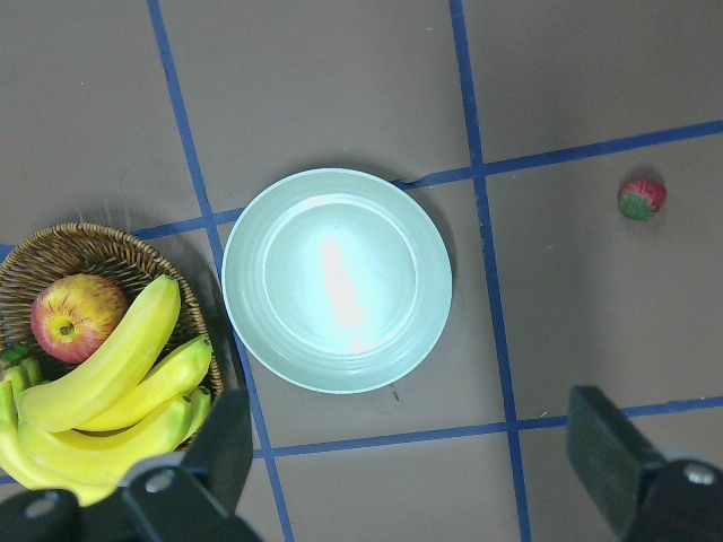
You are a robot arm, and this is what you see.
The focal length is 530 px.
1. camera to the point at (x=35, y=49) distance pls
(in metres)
Approx. 0.444 metres
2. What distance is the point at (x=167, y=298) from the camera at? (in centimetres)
Approx. 42.9 centimetres
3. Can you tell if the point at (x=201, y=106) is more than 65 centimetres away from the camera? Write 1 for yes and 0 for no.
0
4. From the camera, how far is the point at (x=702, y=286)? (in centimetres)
Approx. 43.9 centimetres
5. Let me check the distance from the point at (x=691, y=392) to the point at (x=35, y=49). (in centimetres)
Approx. 63.9 centimetres
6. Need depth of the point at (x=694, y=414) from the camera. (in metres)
Approx. 0.469 metres
